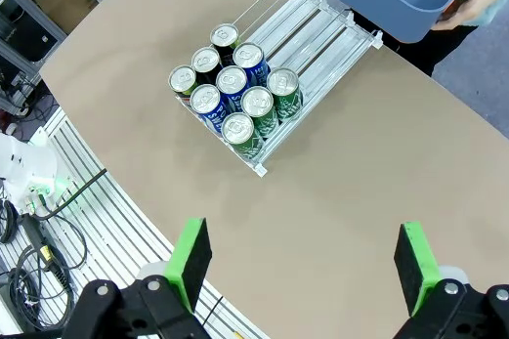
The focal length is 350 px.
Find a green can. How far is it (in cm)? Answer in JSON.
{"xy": [257, 102], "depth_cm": 55.3}
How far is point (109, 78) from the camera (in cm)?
75.1
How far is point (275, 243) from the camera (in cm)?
61.8
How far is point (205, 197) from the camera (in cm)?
65.2
